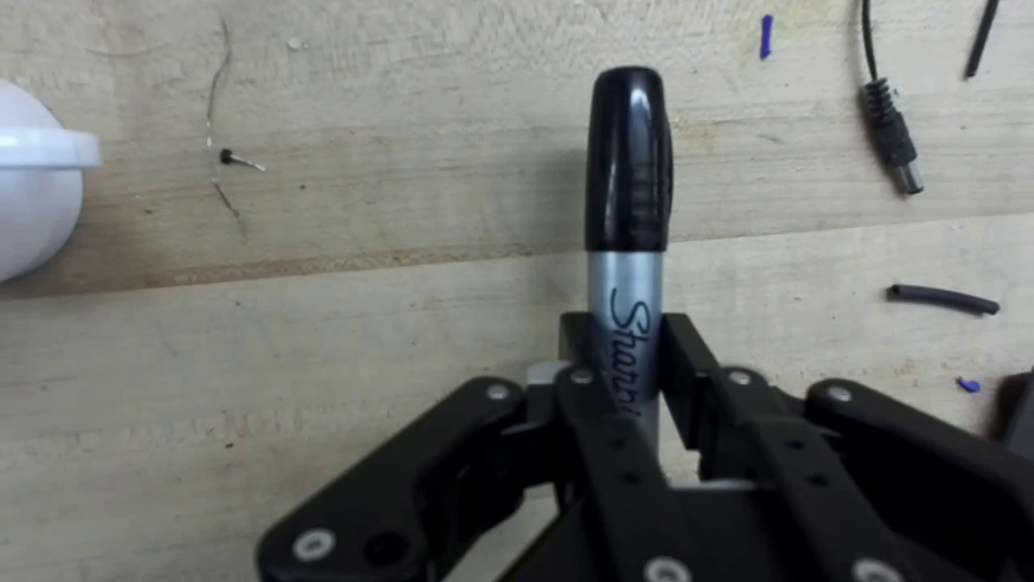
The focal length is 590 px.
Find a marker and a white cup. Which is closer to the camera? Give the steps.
Marker: pixel (630, 132), depth: about 15.5 cm
White cup: pixel (48, 152), depth: about 12.3 cm
Depths: 12.3 < 15.5
Closer to the camera: white cup
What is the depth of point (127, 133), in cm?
18.4
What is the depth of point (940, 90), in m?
0.217
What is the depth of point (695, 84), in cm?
20.4
